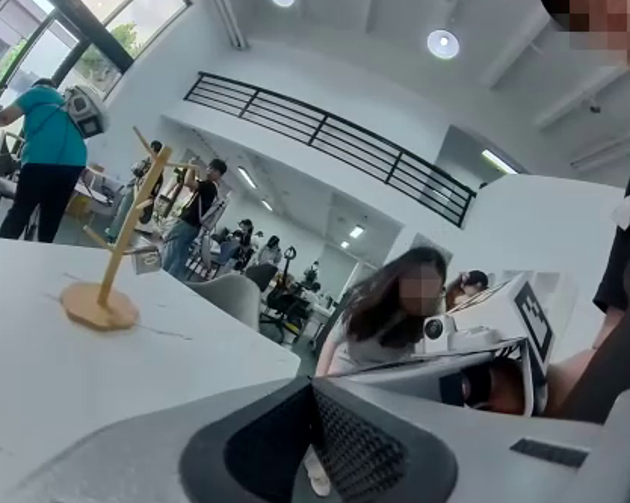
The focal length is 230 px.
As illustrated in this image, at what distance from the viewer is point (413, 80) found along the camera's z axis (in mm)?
3652

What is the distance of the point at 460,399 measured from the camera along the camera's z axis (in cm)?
10.0

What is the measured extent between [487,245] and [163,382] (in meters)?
3.463

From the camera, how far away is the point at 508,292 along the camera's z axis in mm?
130

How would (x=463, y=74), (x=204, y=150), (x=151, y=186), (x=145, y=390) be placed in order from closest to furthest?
(x=145, y=390) → (x=151, y=186) → (x=463, y=74) → (x=204, y=150)

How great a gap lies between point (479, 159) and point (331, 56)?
3.506 meters

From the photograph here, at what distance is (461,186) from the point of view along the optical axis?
12.071 feet

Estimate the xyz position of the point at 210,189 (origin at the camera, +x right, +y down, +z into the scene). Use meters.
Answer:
(-1.101, -0.669, 2.267)

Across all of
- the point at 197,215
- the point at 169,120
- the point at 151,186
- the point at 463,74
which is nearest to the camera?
the point at 151,186

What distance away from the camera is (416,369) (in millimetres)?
105

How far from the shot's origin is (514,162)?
3405mm

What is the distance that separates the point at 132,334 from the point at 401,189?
396.6cm

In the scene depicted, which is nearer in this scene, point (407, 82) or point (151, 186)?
point (151, 186)

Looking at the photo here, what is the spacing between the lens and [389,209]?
3640 mm

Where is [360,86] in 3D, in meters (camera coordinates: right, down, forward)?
(0.855, -3.109, 3.781)

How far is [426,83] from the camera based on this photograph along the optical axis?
361.2 cm

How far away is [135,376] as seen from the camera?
26.2 cm

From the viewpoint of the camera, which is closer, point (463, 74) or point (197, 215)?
point (197, 215)

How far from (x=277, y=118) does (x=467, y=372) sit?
15.167 feet

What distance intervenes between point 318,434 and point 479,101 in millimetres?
5511

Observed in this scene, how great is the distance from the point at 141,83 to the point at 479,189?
6.399 m

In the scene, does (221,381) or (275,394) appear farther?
(221,381)

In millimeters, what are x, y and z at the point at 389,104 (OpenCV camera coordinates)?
(1361, -2714, 3747)
